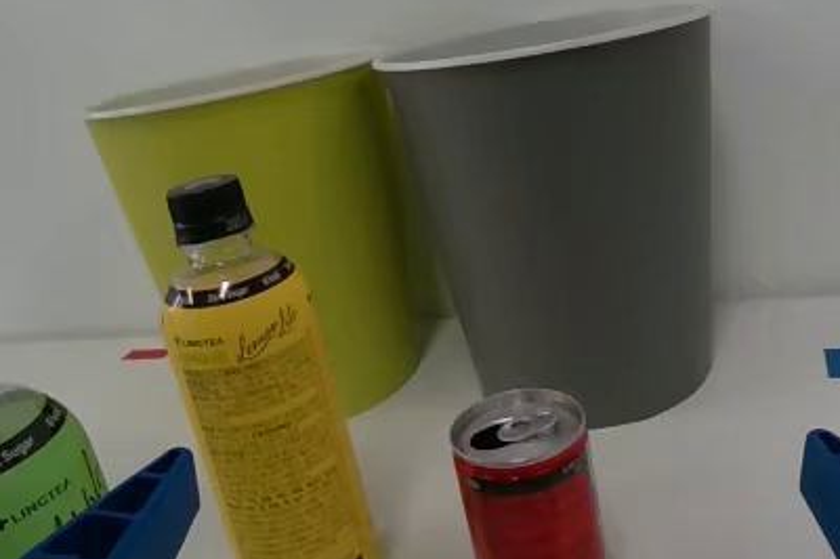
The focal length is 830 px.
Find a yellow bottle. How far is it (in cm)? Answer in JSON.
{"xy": [269, 433], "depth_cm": 33.8}
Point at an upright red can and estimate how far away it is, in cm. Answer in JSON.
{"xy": [534, 534], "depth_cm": 29.9}
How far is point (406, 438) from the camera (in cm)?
51.7
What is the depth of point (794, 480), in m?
0.414
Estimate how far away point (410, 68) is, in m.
0.437
